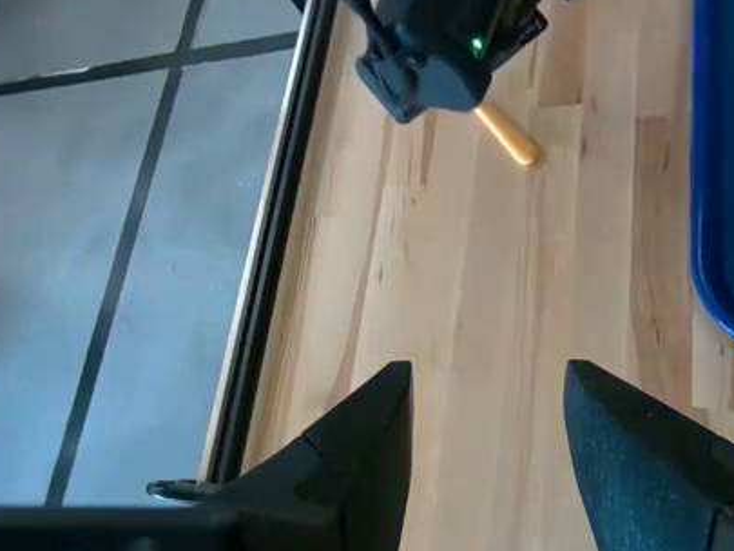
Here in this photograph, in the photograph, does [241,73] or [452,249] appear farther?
[241,73]

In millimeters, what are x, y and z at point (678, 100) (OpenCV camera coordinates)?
(251, -142, 446)

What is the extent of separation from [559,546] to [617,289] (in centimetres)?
19.0

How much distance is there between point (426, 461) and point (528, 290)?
15.6 cm

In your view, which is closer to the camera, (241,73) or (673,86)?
(673,86)

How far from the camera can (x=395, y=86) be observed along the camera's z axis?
333 millimetres

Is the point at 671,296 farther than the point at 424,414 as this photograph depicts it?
No

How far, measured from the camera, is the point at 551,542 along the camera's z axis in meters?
0.39

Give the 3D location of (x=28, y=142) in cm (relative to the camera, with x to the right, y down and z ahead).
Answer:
(-135.3, -53.6, 255.8)

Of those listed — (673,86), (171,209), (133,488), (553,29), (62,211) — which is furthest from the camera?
(62,211)

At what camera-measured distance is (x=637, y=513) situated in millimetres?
72

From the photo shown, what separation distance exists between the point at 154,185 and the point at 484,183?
181.4 centimetres

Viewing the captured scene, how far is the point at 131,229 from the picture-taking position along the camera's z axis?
209.5 centimetres

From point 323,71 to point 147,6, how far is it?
2175 millimetres

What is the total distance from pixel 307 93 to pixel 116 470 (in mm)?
1530

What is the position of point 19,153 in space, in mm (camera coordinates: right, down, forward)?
(-1390, -492, 2561)

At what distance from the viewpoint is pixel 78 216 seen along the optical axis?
7.403ft

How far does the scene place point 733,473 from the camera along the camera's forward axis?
6.0cm

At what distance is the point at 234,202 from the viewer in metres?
1.90

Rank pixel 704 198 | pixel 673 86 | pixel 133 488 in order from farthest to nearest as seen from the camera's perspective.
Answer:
pixel 133 488, pixel 673 86, pixel 704 198

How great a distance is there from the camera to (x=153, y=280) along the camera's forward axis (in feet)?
6.46

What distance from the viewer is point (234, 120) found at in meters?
2.02

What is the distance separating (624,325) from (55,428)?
1.99m
